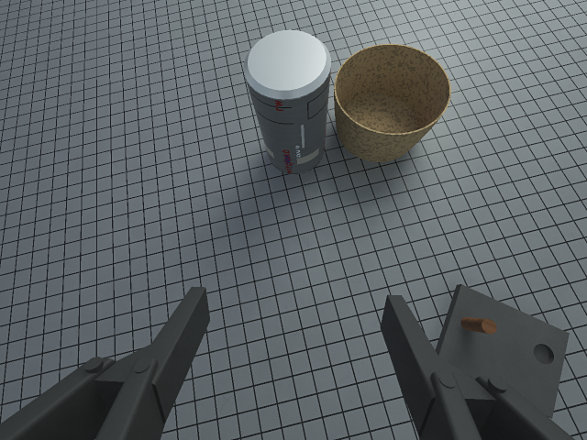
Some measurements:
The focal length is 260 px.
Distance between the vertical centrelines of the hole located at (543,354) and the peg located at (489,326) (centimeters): 6.2
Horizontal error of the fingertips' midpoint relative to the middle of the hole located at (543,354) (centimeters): 20.7
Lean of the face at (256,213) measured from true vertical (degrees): 90
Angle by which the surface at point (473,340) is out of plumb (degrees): 90
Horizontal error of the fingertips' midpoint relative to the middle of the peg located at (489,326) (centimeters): 14.6
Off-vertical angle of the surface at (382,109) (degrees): 90
